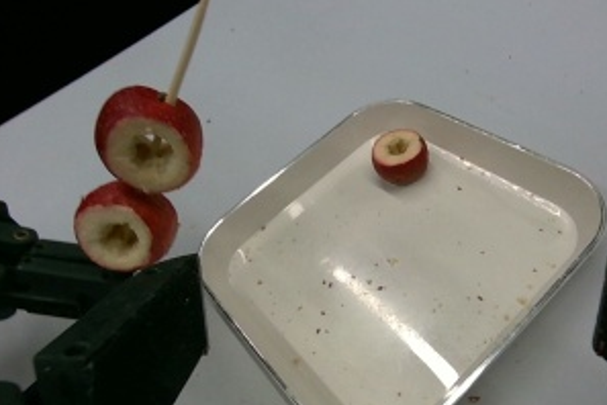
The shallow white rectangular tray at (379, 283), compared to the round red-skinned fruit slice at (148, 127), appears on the right side in the image.
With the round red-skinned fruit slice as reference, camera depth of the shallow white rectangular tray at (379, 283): farther.
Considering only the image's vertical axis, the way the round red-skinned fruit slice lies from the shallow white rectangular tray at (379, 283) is up.
